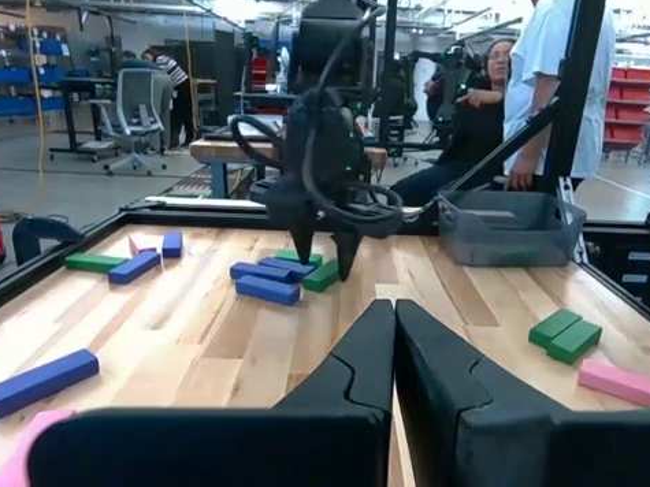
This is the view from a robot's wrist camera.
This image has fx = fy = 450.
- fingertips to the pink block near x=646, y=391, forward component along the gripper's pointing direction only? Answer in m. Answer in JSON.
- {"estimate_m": 0.210}
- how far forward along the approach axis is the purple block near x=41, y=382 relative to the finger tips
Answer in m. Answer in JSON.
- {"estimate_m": 0.188}
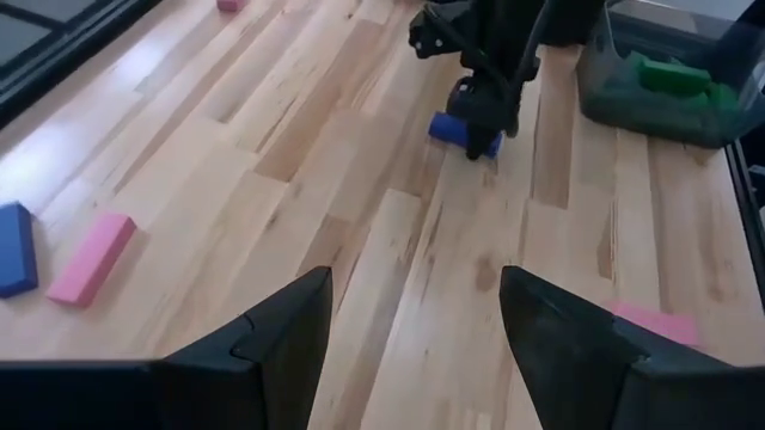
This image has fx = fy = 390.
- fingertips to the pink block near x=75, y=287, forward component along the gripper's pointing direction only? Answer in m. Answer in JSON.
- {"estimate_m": 0.150}
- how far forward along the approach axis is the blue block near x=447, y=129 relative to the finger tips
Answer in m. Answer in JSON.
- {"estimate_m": 0.321}
